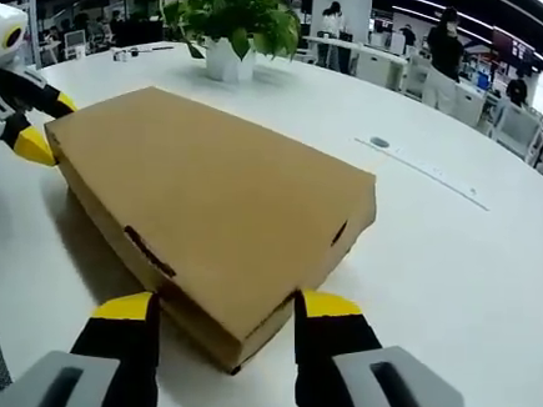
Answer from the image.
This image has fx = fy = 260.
Question: Tell me: pixel [216, 43] or pixel [117, 306], which is nearer the camera?
Answer: Pixel [117, 306].

Question: Depth reading at pixel [190, 350]?
Answer: 0.160 metres.

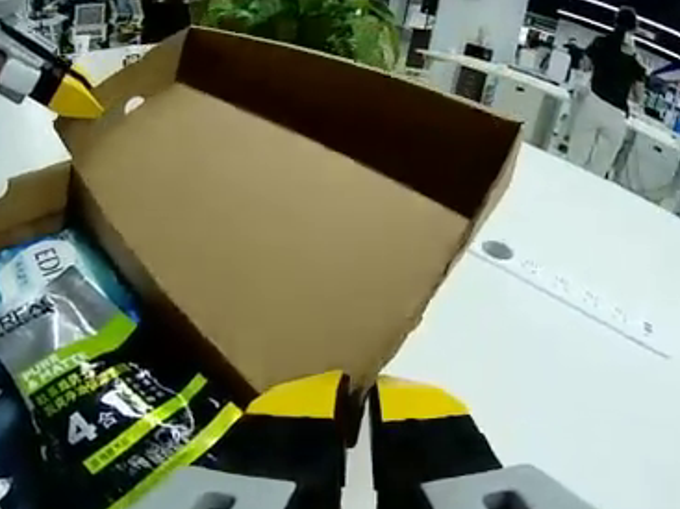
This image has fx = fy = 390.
Question: Tell me: pixel [340, 152] or pixel [421, 356], which is nearer the camera?
Answer: Pixel [340, 152].

Question: Depth reading at pixel [402, 223]?
Answer: 0.197 metres.

